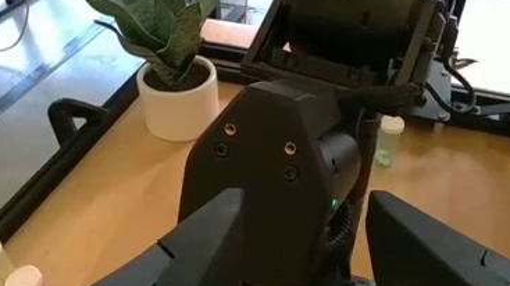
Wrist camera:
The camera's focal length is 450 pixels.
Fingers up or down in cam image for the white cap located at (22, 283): Down.
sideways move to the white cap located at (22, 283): Left by 0.207 m.
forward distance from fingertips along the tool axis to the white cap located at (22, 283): 0.199 m.
